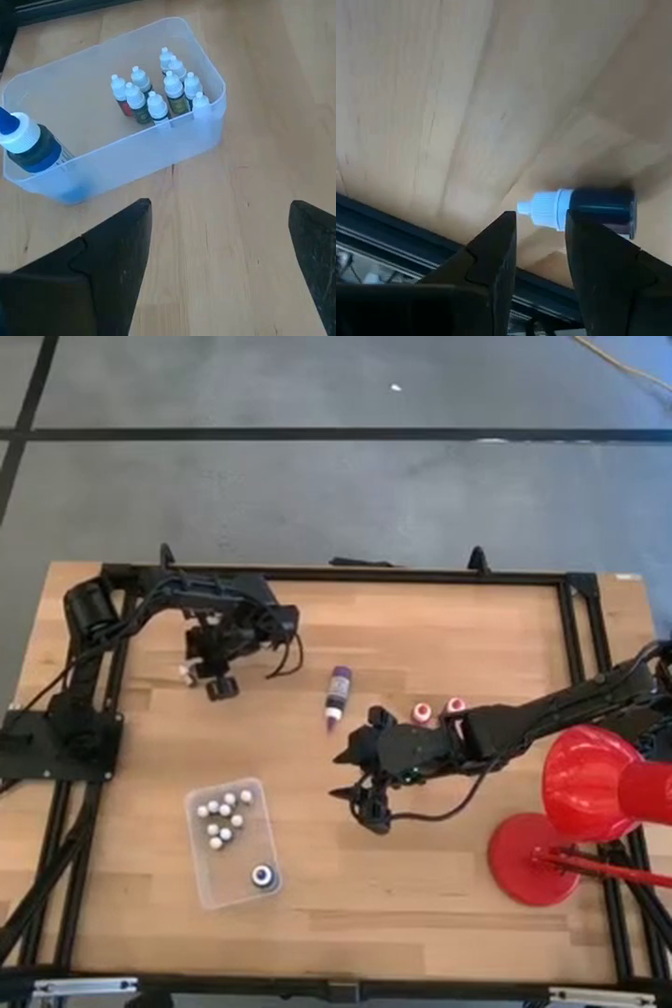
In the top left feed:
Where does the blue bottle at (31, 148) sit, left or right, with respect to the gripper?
Left, that's it.
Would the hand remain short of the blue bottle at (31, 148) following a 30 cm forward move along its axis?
no
